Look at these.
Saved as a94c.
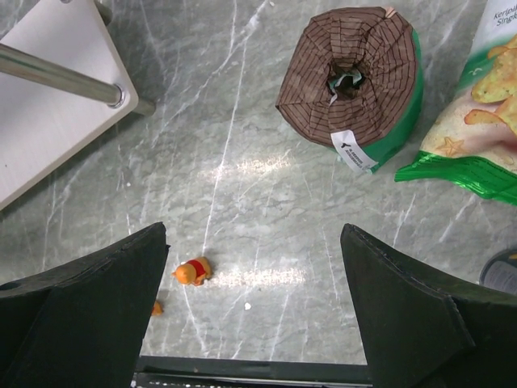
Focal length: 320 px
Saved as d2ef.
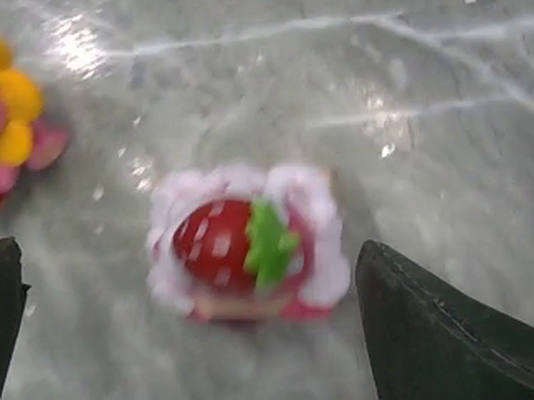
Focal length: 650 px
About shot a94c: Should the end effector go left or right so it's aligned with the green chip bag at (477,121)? right
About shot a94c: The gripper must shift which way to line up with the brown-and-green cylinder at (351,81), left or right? right
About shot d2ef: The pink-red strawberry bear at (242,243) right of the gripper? yes
